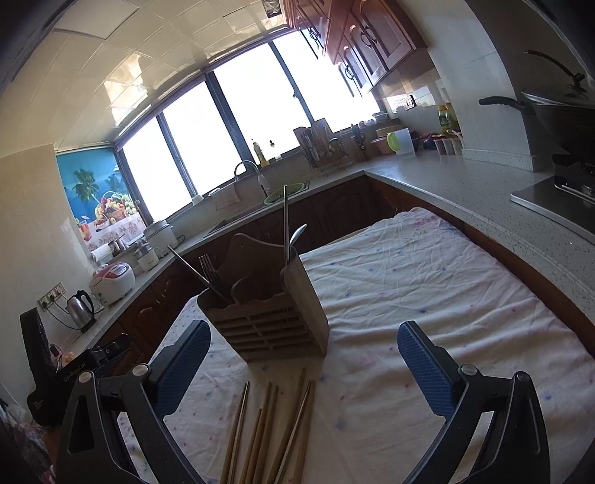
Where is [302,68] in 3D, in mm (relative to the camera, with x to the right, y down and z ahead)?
(6, -1670, 1544)

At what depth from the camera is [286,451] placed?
0.18 metres

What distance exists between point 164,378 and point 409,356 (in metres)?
0.10

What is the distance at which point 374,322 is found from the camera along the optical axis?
308 millimetres

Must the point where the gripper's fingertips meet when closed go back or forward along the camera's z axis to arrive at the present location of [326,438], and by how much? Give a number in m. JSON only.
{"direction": "forward", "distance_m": 0.053}

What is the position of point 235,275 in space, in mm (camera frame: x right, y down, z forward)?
(-99, 30, 331)

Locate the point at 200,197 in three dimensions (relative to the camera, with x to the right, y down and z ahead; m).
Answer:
(-0.950, -0.540, 1.960)

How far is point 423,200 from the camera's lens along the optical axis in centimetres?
56.4

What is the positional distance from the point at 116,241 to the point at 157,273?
744 mm

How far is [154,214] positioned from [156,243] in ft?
2.27

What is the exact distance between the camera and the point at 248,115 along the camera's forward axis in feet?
5.71

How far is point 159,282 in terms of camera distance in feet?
4.21

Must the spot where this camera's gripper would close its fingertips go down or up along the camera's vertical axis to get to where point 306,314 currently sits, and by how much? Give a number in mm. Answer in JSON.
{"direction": "down", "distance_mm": 36}

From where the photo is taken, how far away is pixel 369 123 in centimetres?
155.7

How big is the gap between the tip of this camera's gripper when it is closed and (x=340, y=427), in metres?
0.16

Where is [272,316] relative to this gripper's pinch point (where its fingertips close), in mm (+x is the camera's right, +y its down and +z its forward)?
(-38, 39, 146)

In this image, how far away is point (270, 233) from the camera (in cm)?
140.8

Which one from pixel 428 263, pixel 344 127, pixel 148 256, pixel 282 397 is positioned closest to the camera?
pixel 282 397

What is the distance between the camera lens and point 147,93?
140.5 cm

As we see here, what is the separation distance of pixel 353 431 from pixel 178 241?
84.47 inches

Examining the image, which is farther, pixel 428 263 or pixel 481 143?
pixel 481 143

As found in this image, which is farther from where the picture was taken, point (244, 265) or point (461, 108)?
point (461, 108)

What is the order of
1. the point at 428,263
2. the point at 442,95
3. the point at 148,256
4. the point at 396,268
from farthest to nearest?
the point at 148,256
the point at 442,95
the point at 396,268
the point at 428,263

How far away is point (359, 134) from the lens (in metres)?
1.46

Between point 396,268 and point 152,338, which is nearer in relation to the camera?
point 396,268

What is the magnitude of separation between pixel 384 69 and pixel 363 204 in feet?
2.60

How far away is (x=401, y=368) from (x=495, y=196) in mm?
401
